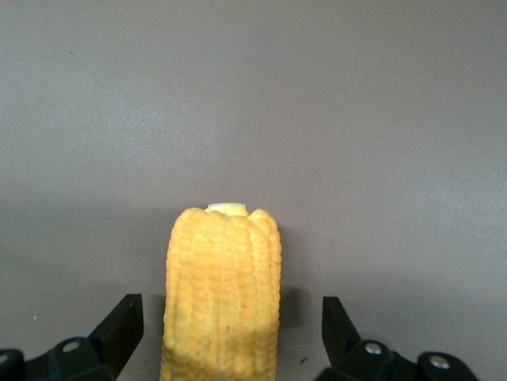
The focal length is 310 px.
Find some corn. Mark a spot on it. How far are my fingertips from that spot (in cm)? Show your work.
Where the fingertips would meet: pixel (235, 303), depth ≈ 16.4 cm
Corn: pixel (224, 258), depth ≈ 11.9 cm
Ahead = object depth - fingertip depth = 11.9 - 16.4 = -4.5 cm
Right of the fingertips ≈ -0.1 cm
Down from the fingertips ≈ -3.4 cm
Distance = sqrt(ahead^2 + right^2 + down^2) = sqrt((-4.5)^2 + (-0.1)^2 + (-3.4)^2) = 5.6 cm
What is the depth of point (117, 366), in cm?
12.2
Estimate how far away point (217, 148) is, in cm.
16.9
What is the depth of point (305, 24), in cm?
17.3
